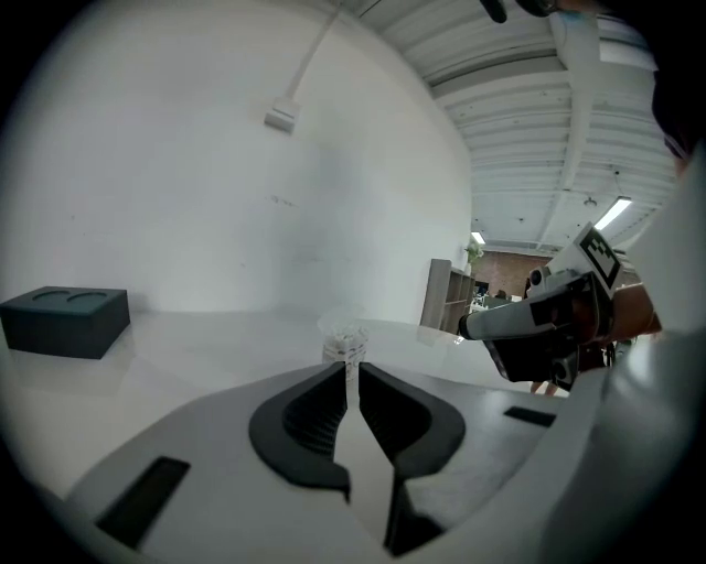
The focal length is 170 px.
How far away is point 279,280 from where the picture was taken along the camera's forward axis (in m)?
0.46

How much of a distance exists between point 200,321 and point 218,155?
40.2 centimetres

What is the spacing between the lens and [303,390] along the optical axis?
0.07 meters

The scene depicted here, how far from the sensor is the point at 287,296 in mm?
477

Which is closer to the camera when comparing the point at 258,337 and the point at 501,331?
the point at 501,331

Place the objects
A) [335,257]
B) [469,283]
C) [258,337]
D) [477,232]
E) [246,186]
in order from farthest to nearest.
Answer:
[477,232] → [469,283] → [335,257] → [246,186] → [258,337]

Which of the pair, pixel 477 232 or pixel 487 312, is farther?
pixel 477 232

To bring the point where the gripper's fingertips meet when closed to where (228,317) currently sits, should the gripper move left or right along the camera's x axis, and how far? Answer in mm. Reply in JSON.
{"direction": "left", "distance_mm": 312}

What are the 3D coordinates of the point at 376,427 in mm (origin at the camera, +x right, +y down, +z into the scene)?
(15, 90, 82)

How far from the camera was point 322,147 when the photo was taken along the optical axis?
0.46 metres

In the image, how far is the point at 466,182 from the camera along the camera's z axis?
1459 mm

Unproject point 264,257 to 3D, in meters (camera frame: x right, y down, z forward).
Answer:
(-0.239, -0.066, 0.416)

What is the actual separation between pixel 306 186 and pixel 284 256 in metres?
0.22

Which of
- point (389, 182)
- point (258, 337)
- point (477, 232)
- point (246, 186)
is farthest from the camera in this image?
point (477, 232)

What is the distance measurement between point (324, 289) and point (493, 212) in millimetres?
4235

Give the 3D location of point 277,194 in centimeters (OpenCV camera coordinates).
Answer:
(-20.8, -24.2, 40.7)

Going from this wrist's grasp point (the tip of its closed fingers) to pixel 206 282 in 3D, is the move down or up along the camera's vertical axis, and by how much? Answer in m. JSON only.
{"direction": "up", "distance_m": 0.051}

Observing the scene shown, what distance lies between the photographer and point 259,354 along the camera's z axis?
252 mm

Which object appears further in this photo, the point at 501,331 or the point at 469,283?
the point at 469,283

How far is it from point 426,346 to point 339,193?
54.0cm

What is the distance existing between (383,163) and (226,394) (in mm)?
868

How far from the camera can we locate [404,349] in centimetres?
35.2

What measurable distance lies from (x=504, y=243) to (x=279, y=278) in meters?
6.43

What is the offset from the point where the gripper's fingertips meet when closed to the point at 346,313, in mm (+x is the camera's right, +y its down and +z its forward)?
(-31, 71, 529)

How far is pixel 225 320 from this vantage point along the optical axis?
33.1cm

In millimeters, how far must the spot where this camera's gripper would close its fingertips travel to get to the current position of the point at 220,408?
177

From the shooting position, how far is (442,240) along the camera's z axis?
3.742 feet
